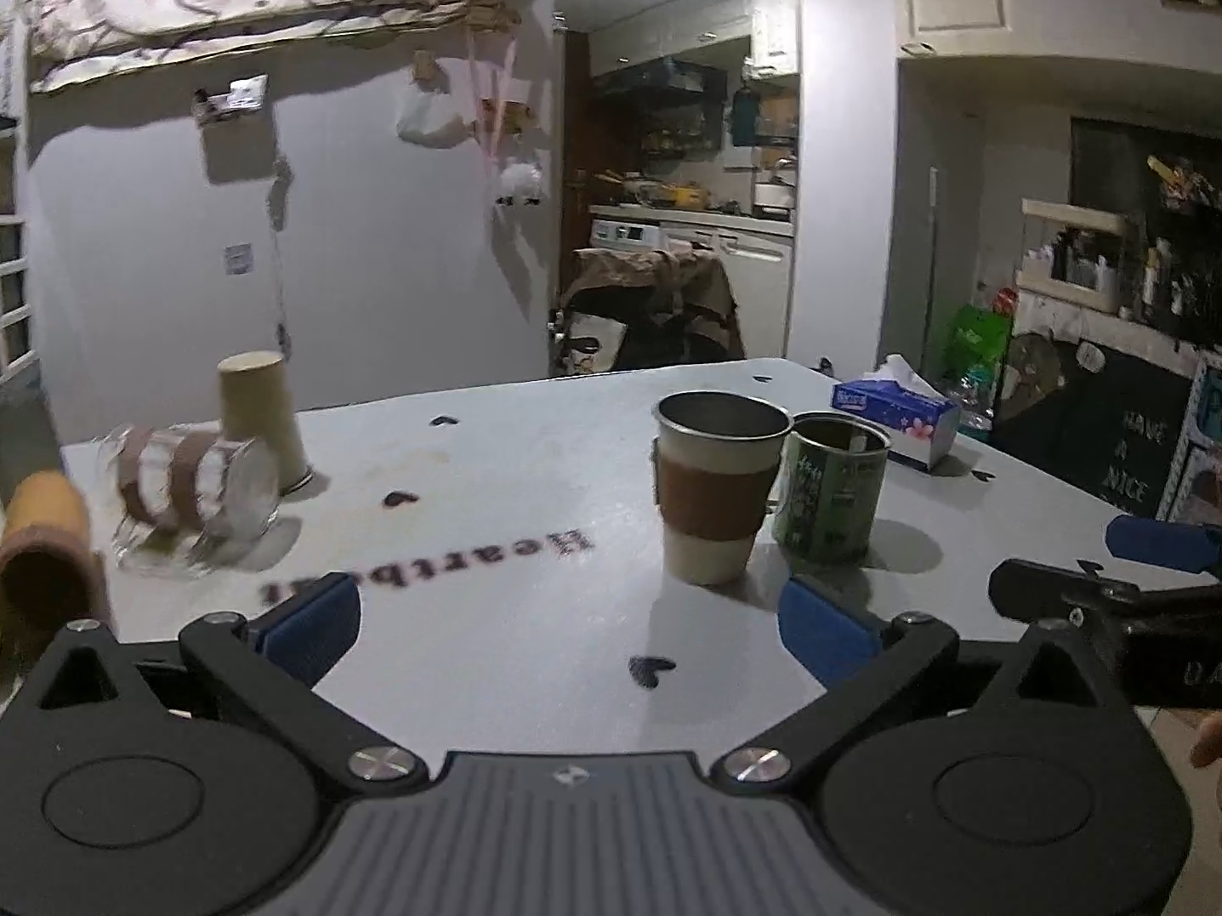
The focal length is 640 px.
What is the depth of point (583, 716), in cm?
27.4
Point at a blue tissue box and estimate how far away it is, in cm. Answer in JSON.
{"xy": [897, 413], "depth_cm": 53.4}
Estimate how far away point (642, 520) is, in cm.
45.2
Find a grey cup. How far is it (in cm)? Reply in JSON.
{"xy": [23, 435], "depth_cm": 34.1}
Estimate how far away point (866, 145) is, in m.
1.647
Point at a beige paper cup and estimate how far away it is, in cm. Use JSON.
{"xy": [260, 418], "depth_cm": 44.8}
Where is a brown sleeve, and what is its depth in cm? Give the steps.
Position in the image: (714, 492)
Edge pixels: (656, 493), (766, 504)
Size in pixels = sqrt((766 - 656)^2 + (504 - 493)^2) = 111 px
Real size ≈ 6.5 cm
Depth = focal length * real size / size in pixels = 640 * 6.5 / 111 = 37.5 cm
